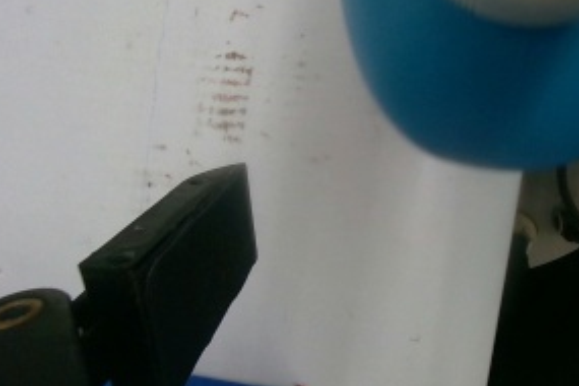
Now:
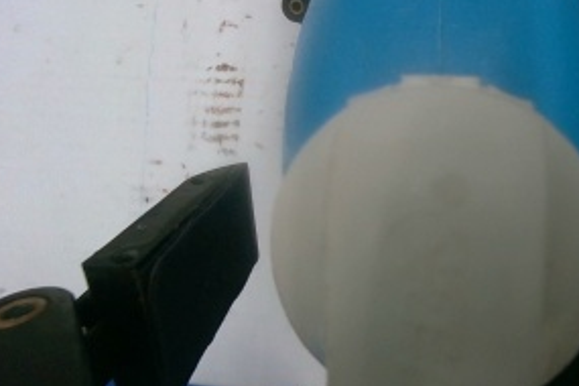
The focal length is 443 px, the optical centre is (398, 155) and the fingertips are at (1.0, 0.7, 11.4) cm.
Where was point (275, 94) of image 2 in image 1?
[282, 84]
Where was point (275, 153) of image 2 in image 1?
[280, 142]
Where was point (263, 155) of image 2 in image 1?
[268, 144]
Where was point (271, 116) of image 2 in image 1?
[277, 106]
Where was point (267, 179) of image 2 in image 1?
[272, 168]
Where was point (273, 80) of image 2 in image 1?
[281, 70]
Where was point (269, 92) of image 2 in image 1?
[276, 82]
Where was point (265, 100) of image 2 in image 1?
[272, 89]
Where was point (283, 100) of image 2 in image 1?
[291, 88]
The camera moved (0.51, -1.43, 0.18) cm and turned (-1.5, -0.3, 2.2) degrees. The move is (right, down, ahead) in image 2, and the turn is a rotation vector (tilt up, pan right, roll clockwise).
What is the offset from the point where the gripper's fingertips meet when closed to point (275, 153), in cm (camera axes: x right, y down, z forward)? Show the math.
In image 1: (280, 142)
Lens distortion: small
Corrected for the turn = (280, 142) rotated by (1.5, 0.3, -2.2) degrees = (282, 135)
Parallax in y = 135 - 153 = -18 px
Pixels from centre = 135 - 155 = -20 px
Depth = (focal length * move down - pixels from centre * move ahead) / parallax = (443 * (-1.43) - (-20) * 0.18) / (-18) = (-633.49 - (-3.6)) / (-18) = -629.89 / (-18) = 35.0 cm
Right of the camera = (x - centre x) * depth / focal length = (275 - 398) * 35.0 / 443 = -9.7 cm
Down from the camera = (y - centre y) * depth / focal length = (153 - 155) * 35.0 / 443 = -0.2 cm
From the fingertips = (right, down, depth) - fingertips = (-9.7, -0.2, 35.0) - (1.0, 0.7, 11.4) = (-10.7, -0.9, 23.6) cm
Between the fingers? no
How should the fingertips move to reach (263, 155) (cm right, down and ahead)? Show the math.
In image 1: (268, 144)
Lens distortion: small
Corrected for the turn = (268, 144) rotated by (1.5, 0.3, -2.2) degrees = (270, 137)
Parallax in y = 137 - 155 = -18 px
Pixels from centre = 137 - 155 = -18 px
Depth = (focal length * move down - pixels from centre * move ahead) / parallax = (443 * (-1.43) - (-18) * 0.18) / (-18) = (-633.49 - (-3.24)) / (-18) = -630.25 / (-18) = 35.0 cm
Right of the camera = (x - centre x) * depth / focal length = (263 - 398) * 35.0 / 443 = -10.7 cm
Down from the camera = (y - centre y) * depth / focal length = (155 - 155) * 35.0 / 443 = 0.0 cm
From the fingertips = (right, down, depth) - fingertips = (-10.7, 0.0, 35.0) - (1.0, 0.7, 11.4) = (-11.7, -0.7, 23.6) cm
Between the fingers? no
